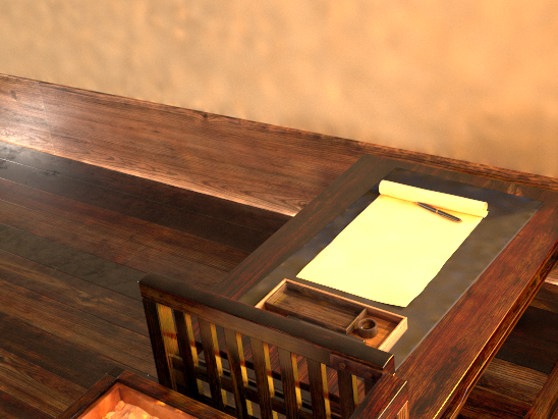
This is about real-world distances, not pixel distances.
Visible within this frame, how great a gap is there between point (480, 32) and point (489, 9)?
66mm

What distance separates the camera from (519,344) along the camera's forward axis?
2.33 m

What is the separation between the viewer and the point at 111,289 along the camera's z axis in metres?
2.70

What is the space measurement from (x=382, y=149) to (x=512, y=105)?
1.38 ft

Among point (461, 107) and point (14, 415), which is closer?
point (14, 415)

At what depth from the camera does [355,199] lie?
7.70 feet

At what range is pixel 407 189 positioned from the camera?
2288mm

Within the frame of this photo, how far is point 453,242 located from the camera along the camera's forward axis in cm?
213

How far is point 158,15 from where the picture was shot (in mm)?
2885

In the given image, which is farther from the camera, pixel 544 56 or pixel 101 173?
pixel 101 173

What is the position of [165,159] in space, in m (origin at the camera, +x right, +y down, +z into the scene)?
(-0.40, -0.18, 3.18)

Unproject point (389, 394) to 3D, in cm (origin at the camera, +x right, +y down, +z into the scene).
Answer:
(17, 29, 149)

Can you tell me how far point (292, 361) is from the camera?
1.69 m

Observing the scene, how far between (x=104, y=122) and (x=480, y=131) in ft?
4.75

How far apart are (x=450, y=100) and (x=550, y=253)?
55 cm

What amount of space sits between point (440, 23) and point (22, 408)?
1.45 m

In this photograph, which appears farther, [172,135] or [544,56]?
[172,135]

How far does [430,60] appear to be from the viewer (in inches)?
95.1

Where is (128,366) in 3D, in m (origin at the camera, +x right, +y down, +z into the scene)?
(-0.39, 0.41, 2.38)

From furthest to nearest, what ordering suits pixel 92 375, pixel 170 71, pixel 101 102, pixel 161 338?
pixel 101 102 → pixel 170 71 → pixel 92 375 → pixel 161 338

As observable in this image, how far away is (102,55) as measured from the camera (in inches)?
123

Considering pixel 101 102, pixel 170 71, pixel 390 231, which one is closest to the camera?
pixel 390 231

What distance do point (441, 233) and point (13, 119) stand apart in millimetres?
2090
